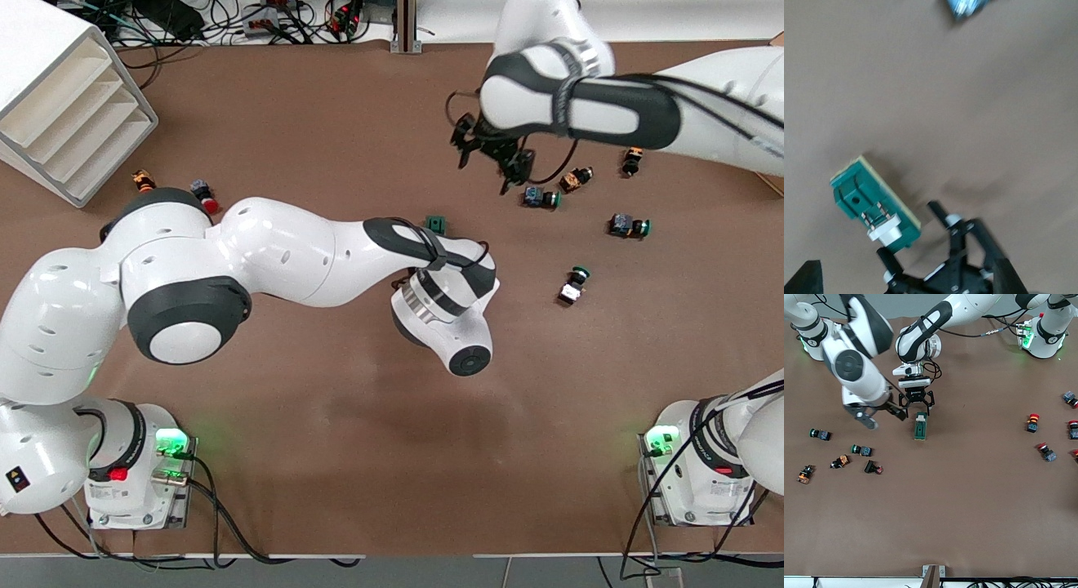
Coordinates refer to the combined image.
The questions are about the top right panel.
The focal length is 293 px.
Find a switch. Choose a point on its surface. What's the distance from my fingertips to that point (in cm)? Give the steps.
Where the fingertips would meet: at (908, 264), depth: about 16.4 cm
Switch: at (874, 203), depth: about 31.3 cm
Forward = object depth - fingertip depth = 31.3 - 16.4 = 14.9 cm
Right of the fingertips: about -4.6 cm
Down from the fingertips: about -1.1 cm
Distance = sqrt(forward^2 + right^2 + down^2) = sqrt(14.9^2 + (-4.6)^2 + (-1.1)^2) = 15.6 cm
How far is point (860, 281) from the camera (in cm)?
40.2
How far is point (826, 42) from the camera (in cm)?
30.2
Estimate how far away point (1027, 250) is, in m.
0.396
